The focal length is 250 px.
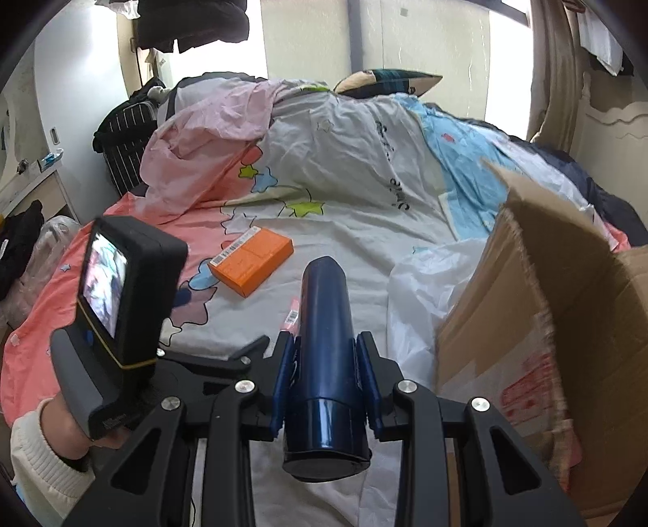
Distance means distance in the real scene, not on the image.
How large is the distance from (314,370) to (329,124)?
17.78 inches

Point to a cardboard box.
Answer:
[547,316]

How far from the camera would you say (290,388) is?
9.0cm

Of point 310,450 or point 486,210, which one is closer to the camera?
point 310,450

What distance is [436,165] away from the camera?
1.398ft

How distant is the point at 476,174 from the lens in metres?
0.417

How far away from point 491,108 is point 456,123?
85.0 cm

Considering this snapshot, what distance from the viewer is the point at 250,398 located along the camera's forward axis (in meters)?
0.072

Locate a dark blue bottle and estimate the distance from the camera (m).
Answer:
(324,349), 0.097 m

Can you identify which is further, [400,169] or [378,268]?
[400,169]

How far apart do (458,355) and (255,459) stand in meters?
0.188

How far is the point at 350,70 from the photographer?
0.894 m

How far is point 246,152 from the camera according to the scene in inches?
17.70

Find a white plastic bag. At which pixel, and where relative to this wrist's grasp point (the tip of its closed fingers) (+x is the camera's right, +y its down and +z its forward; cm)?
[425, 284], offset (11.0, -2.9, 12.8)

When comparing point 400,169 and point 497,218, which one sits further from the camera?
point 400,169

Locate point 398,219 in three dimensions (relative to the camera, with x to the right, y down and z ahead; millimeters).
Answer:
(123, -95, 394)

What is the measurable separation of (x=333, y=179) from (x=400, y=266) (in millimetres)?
224

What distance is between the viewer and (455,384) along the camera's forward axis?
0.485ft

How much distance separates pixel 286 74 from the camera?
0.928m

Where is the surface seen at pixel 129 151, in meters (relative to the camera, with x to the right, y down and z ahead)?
(-0.745, -0.479, 0.636)
